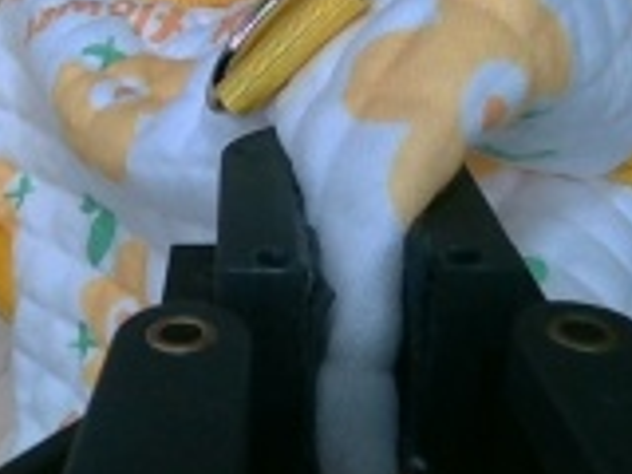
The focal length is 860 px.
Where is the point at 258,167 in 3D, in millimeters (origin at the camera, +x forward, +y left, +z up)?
(93, 6, 8)

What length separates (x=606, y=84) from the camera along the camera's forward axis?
10.5cm

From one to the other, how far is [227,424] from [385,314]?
29mm

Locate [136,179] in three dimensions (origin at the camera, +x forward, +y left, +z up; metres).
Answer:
(0.117, 0.025, 0.008)

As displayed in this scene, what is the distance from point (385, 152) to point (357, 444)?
29mm

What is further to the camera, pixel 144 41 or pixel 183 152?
pixel 144 41

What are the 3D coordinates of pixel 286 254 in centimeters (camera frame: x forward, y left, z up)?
(7.9, 0.3, -0.1)

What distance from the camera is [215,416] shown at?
63 mm

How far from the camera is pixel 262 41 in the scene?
98 mm

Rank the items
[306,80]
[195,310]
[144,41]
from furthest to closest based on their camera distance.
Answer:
1. [144,41]
2. [306,80]
3. [195,310]

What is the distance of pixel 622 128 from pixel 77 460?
0.09 meters

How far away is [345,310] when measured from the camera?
0.09 meters

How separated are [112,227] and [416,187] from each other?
7.2 cm

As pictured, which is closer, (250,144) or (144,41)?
(250,144)

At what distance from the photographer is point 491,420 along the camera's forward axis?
0.08 meters

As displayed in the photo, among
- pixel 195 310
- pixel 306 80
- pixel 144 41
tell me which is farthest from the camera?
pixel 144 41

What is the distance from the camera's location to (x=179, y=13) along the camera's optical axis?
0.467ft

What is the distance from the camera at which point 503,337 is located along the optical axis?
3.17 inches

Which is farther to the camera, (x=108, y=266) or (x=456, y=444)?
(x=108, y=266)

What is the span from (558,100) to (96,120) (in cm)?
6.4

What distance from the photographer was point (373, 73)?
3.48 inches

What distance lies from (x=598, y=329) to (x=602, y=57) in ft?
0.13

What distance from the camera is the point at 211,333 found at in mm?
72
